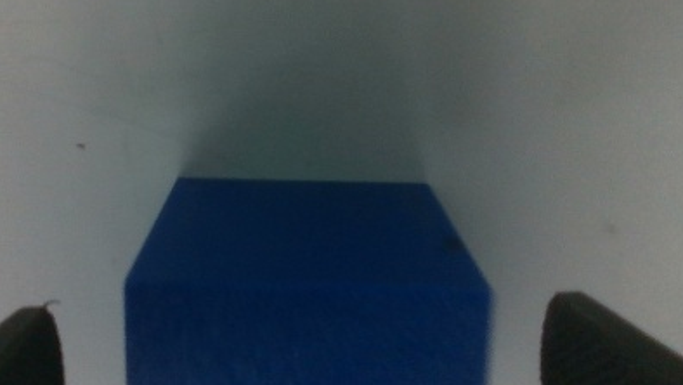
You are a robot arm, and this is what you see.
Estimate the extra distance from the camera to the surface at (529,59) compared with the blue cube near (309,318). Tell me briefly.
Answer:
About 4.4 cm further away.
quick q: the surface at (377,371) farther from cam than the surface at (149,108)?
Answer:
No
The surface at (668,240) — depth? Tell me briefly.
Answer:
Roughly 16.6 cm from the viewpoint.
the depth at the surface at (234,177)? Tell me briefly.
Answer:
Estimated at 15.7 cm.
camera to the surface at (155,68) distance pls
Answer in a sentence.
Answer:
I'd say 14.9 cm.
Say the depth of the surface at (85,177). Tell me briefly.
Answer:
Roughly 15.4 cm.
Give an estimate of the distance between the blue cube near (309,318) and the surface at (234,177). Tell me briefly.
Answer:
Just about 5.4 cm.
